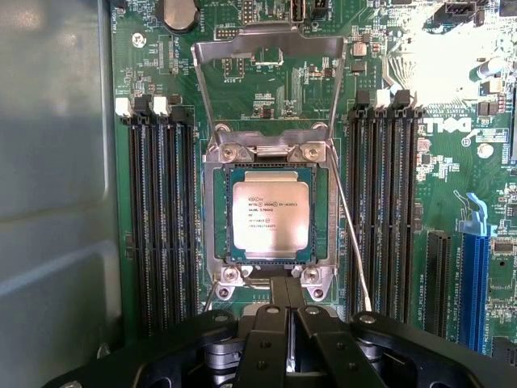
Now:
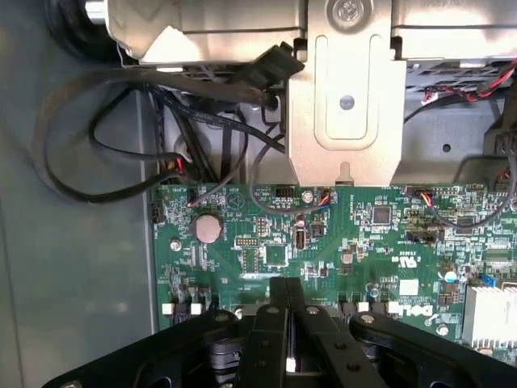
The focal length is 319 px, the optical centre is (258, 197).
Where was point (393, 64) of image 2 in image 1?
out of view
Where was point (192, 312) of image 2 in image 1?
[155, 109]
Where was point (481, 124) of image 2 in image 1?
out of view
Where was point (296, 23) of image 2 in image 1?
out of view
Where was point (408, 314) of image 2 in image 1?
[439, 131]
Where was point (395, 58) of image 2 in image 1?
out of view
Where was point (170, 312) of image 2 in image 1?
[127, 111]
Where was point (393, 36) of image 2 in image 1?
out of view
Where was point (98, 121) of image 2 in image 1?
out of view
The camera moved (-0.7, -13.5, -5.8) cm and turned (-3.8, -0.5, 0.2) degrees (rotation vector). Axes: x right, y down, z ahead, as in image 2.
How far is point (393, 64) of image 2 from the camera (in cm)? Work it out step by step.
Same point in image 1: out of view, so can't triangulate
Depth ≈ 12.9 cm
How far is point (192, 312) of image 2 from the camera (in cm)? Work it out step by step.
Same point in image 1: (155, 109)
Lens distortion: small
With the camera's turn undone = (155, 109) rotated by (3.8, 0.5, -0.2) degrees = (156, 86)
Shift in y = 86 - 312 = -226 px
Pixels from centre = 86 - 197 = -111 px
Depth = (focal length · move down - pixels from centre · move ahead) / shift = (319 · (-13.5) - (-111) · (-5.8)) / (-226) = (-4306.5 - 643.8) / (-226) = -4950.3 / (-226) = 21.9 cm
